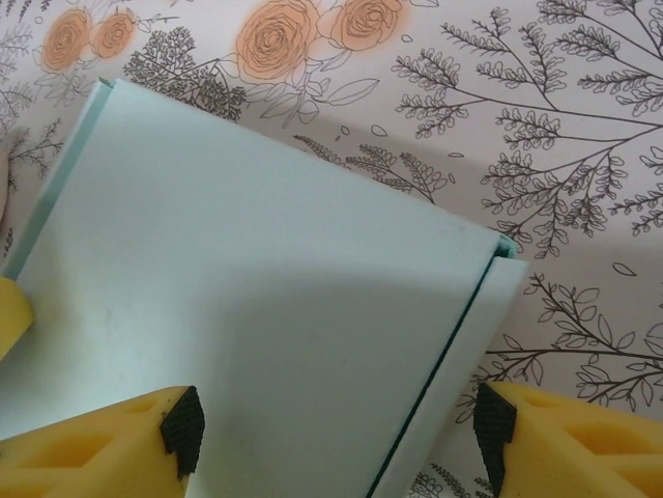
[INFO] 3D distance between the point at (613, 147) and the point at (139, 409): 139 mm
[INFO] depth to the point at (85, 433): 70 mm
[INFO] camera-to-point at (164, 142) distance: 132 mm
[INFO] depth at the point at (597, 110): 120 mm
